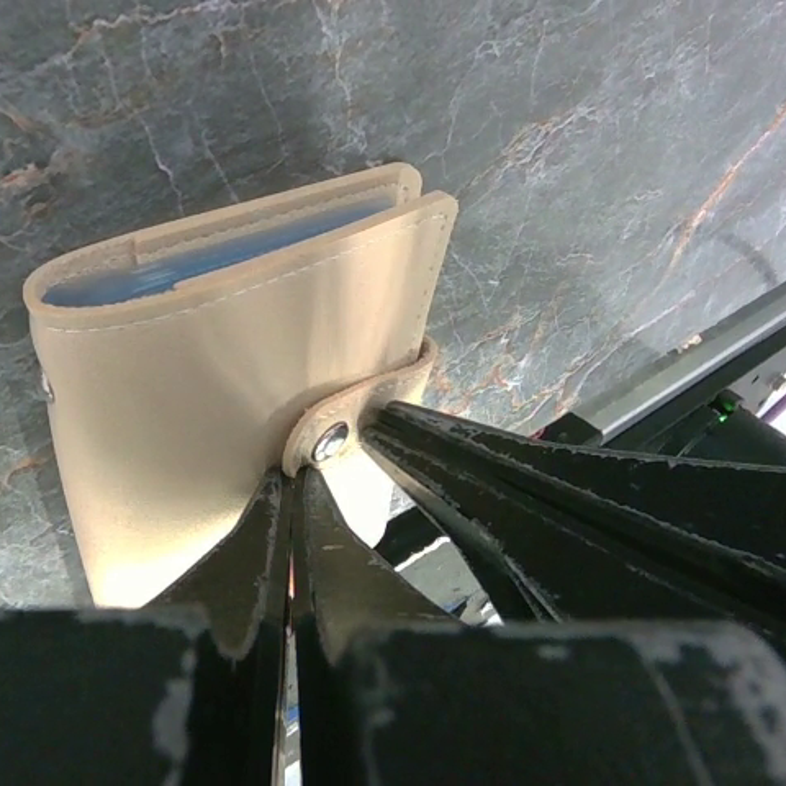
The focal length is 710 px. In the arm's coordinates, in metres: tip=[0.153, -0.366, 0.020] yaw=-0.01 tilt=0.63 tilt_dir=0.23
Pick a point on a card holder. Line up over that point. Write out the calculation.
Card holder: pixel (234, 361)
Spot straight below the gripper: (252, 441)
Error right in the image ≈ -0.012 m
Error up in the image ≈ 0.040 m
Image right, in the arm's axes = (cos(yaw), sin(yaw)) = (cos(-0.01), sin(-0.01)) = (1.000, -0.010)
Image up, in the arm's axes = (-sin(yaw), cos(yaw)) = (0.010, 1.000)
Move = error right × image right + error up × image up = -0.012 × (1.000, -0.010) + 0.040 × (0.010, 1.000) = (-0.012, 0.040) m
New position = tip + move = (0.153, -0.366) + (-0.012, 0.040) = (0.141, -0.326) m
Distance to move = √((-0.012)² + 0.040²) = 0.042 m
Already lined up (within 0.02 m)? 0.042 ≥ 0.02, so no
